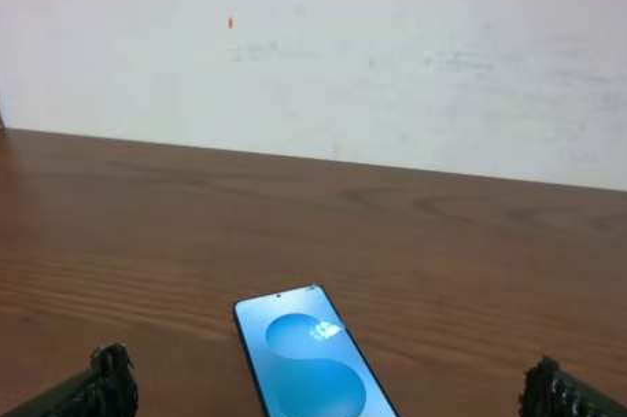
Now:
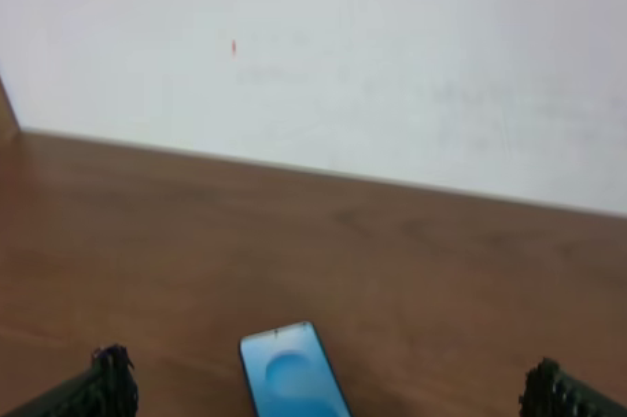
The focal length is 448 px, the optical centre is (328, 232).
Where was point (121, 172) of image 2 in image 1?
[108, 161]
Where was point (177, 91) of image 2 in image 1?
[171, 76]
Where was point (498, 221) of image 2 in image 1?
[519, 199]
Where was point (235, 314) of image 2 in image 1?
[230, 281]
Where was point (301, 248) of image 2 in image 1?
[304, 222]
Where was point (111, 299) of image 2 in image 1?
[86, 268]
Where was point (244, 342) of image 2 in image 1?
[240, 305]
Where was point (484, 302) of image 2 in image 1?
[517, 267]
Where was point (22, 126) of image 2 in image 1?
[6, 124]
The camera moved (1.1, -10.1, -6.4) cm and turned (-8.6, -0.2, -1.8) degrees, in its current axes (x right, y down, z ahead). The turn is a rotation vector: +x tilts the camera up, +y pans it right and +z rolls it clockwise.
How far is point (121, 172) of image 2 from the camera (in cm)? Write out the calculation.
Same point in image 1: (108, 161)
Lens distortion: small
Corrected for the turn = (108, 161) rotated by (8.6, 0.2, 1.8) degrees = (105, 83)
Disparity in y = 83 - 172 = -89 px
Pixels from centre = 83 - 232 = -149 px
Depth = (focal length × move down - pixels from centre × move ahead) / disparity = (448 × (-10.1) - (-149) × (-6.4)) / (-89) = (-4524.8 - 953.6) / (-89) = -5478.4 / (-89) = 61.6 cm
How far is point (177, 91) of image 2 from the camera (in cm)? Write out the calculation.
Same point in image 1: (171, 76)
Lens distortion: small
Corrected for the turn = (171, 76) rotated by (8.6, 0.2, 1.8) degrees = (168, -9)
Disparity in y = -9 - 91 = -100 px
Pixels from centre = -9 - 232 = -241 px
Depth = (focal length × move down - pixels from centre × move ahead) / disparity = (448 × (-10.1) - (-241) × (-6.4)) / (-100) = (-4524.8 - 1542.4) / (-100) = -6067.2 / (-100) = 60.7 cm
